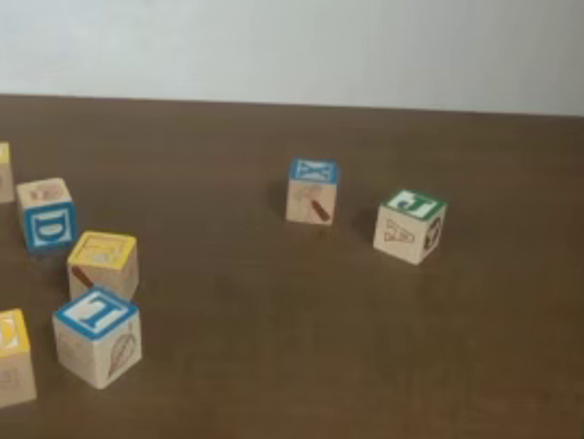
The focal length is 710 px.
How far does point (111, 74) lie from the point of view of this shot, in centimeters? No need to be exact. ~61 centimetres
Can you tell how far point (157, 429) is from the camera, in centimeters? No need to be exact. ~32 centimetres
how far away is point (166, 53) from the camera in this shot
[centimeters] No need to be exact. ~61 centimetres
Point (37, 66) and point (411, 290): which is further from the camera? point (37, 66)
